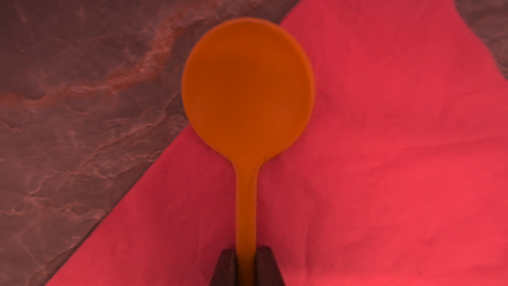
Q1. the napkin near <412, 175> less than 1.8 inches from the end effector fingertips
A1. no

